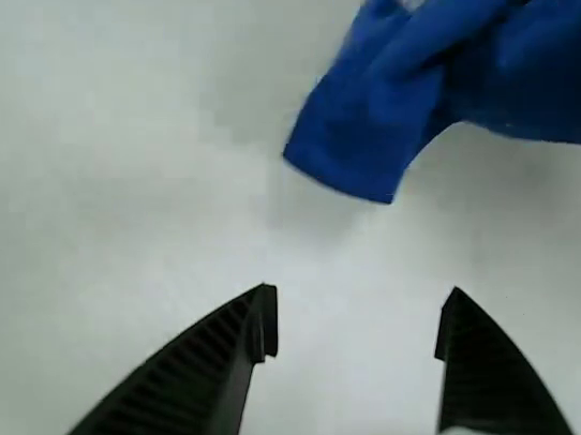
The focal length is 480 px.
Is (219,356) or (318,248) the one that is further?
(318,248)

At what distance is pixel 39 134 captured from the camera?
21.5 centimetres

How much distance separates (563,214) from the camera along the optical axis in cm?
21.6

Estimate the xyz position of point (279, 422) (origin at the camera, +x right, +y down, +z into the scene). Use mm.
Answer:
(-6, 111, 260)

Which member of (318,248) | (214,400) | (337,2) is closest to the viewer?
(214,400)

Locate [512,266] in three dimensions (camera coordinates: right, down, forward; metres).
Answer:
(0.104, 0.023, 0.225)

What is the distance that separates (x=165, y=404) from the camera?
8.9 cm

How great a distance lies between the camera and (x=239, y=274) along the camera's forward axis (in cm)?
23.3

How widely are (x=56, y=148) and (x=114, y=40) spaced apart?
5.5 cm

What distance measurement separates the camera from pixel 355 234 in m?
0.223

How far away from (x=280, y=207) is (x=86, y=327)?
0.392ft

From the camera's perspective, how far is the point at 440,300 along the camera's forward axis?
0.233 m

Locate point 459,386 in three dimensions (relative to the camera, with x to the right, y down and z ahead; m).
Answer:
(0.031, 0.031, 0.089)

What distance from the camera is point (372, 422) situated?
25.8cm

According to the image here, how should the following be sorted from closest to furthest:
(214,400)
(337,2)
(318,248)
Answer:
(214,400) → (337,2) → (318,248)

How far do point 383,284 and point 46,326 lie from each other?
17.2 cm

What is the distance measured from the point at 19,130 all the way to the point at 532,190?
0.739ft

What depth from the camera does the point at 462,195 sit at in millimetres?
215

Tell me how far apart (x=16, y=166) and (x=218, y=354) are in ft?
0.543

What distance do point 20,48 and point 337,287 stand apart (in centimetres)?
17.0

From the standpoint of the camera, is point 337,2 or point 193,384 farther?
point 337,2

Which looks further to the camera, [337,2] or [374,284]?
[374,284]

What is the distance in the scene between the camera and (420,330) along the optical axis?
0.239 m
